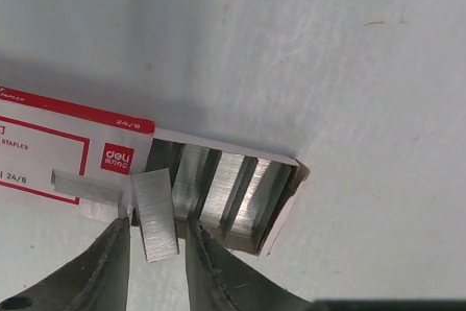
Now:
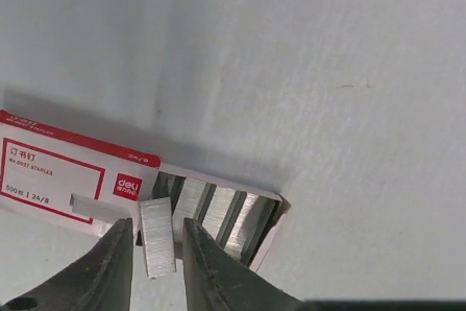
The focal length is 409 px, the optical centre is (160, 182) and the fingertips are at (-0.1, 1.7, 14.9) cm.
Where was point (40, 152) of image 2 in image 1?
[11, 123]
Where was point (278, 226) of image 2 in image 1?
[296, 196]
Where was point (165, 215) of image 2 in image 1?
[163, 190]
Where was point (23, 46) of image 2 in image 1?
out of view
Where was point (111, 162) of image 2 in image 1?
[95, 130]
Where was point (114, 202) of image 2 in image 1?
[102, 178]
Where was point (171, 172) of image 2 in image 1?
[168, 139]
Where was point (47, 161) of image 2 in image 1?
[20, 133]
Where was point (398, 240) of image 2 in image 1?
[432, 204]
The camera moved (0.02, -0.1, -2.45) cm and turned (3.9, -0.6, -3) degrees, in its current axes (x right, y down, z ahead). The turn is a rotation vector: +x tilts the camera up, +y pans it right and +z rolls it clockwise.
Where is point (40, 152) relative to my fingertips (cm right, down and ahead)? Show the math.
In image 1: (11, 123)
Lens distortion: small
Corrected for the turn = (11, 123) rotated by (-3.9, 0.6, 3) degrees = (20, 144)
Parallax in x = 20 - 40 = -20 px
Pixels from centre = 20 - 160 = -140 px
Depth = (focal length * move right - pixels from centre * move ahead) / parallax = (409 * 0.02 - (-140) * (-2.45)) / (-20) = (8.18 - 343) / (-20) = -334.82 / (-20) = 16.7 cm
Right of the camera = (x - centre x) * depth / focal length = (40 - 160) * 16.7 / 409 = -4.9 cm
Down from the camera = (y - centre y) * depth / focal length = (152 - 182) * 16.7 / 409 = -1.2 cm
Offset = (right, down, depth) - fingertips = (-4.9, -1.2, 16.7) - (-0.1, 1.7, 14.9) = (-4.8, -2.9, 1.8) cm
Would closing now pinch that exact spot? no
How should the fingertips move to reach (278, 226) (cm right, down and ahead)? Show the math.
In image 1: (296, 196)
Lens distortion: small
Corrected for the turn = (296, 196) rotated by (-3.9, 0.6, 3) degrees = (300, 231)
Parallax in x = 300 - 278 = 22 px
Pixels from centre = 300 - 160 = 140 px
Depth = (focal length * move right - pixels from centre * move ahead) / parallax = (409 * 0.02 - 140 * (-2.45)) / 22 = (8.18 - (-343)) / 22 = 351.18 / 22 = 16.0 cm
Right of the camera = (x - centre x) * depth / focal length = (278 - 160) * 16.0 / 409 = 4.6 cm
Down from the camera = (y - centre y) * depth / focal length = (226 - 182) * 16.0 / 409 = 1.7 cm
Offset = (right, down, depth) - fingertips = (4.6, 1.7, 16.0) - (-0.1, 1.7, 14.9) = (4.7, 0.0, 1.1) cm
Would closing now pinch that exact spot? maybe
